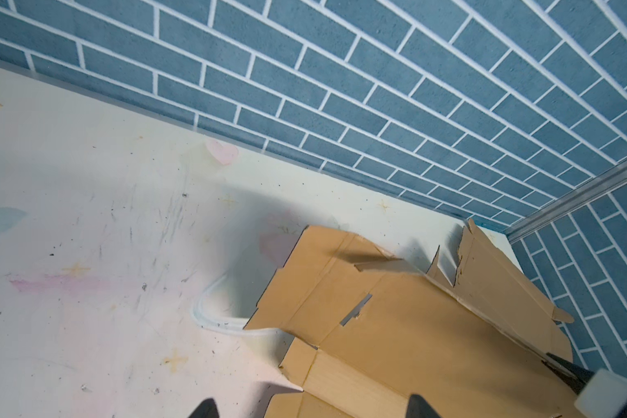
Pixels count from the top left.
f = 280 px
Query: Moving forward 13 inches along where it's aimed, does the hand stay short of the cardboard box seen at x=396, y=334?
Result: No
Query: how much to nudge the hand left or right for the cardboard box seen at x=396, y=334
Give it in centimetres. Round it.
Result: Best guess: 9 centimetres to the right.
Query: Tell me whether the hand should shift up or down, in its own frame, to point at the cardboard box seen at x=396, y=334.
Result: Shift down.
